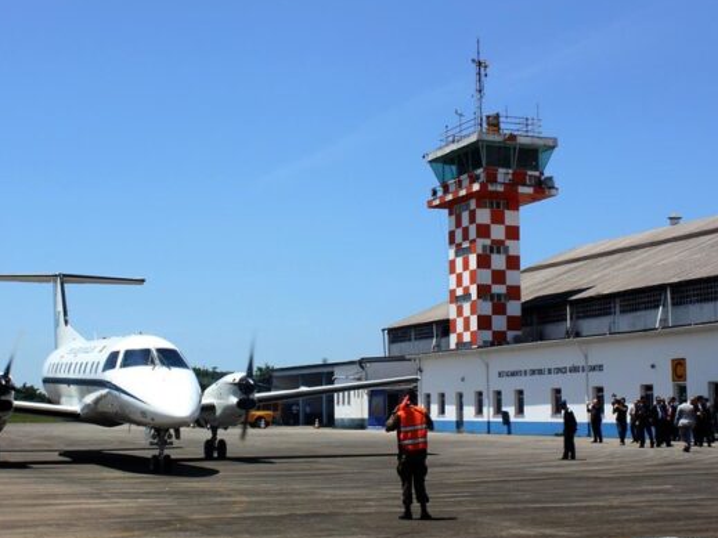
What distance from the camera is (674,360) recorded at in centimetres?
3746

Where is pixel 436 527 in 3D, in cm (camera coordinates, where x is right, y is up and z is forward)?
(96, -323, 1268)

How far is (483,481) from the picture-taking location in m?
19.9

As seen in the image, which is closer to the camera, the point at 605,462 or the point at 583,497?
the point at 583,497

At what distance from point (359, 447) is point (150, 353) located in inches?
526

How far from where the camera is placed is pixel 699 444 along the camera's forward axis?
32.9 metres

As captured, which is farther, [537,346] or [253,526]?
[537,346]

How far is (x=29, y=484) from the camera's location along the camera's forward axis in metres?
19.0

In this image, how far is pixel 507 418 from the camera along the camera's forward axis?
47018mm

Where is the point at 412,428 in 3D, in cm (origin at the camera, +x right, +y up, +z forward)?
(75, -223, 1426)

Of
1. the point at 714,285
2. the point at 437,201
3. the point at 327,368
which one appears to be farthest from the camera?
the point at 327,368

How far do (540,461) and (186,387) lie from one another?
9804 millimetres

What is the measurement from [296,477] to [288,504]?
5.54 metres

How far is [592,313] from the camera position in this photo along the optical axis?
46227 millimetres

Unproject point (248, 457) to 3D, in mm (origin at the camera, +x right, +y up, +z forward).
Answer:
(-3154, -5365, 28742)

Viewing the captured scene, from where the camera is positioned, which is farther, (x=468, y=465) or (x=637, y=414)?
(x=637, y=414)

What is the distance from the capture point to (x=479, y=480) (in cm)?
2022

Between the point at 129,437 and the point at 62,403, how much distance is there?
1923 centimetres

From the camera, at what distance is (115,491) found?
17.5m

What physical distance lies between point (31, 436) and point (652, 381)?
29.2m

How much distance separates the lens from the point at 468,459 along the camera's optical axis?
2748 cm

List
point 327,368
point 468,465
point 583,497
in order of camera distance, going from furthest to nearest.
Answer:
point 327,368 > point 468,465 > point 583,497

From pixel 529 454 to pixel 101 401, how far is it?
1279cm
